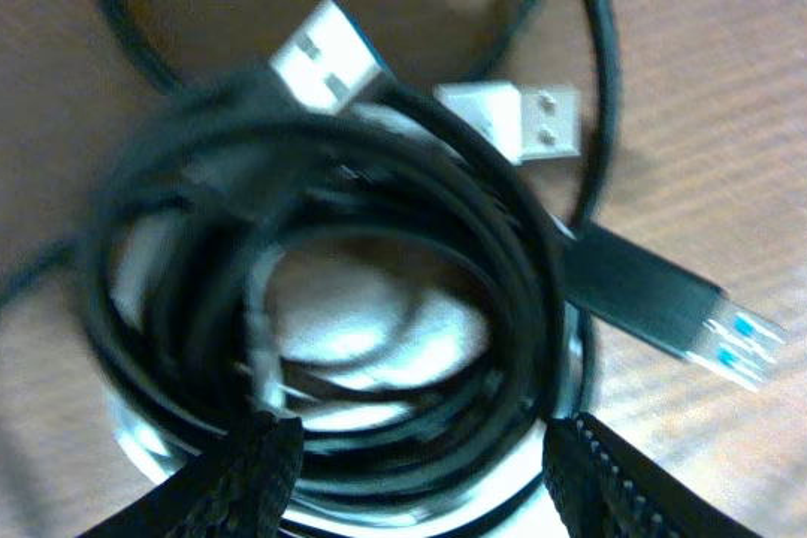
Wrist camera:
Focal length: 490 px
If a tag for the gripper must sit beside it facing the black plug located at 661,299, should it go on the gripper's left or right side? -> right
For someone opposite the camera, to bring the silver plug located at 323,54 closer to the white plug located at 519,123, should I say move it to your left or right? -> left
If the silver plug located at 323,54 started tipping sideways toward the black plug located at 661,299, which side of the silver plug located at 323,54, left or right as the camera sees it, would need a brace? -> right
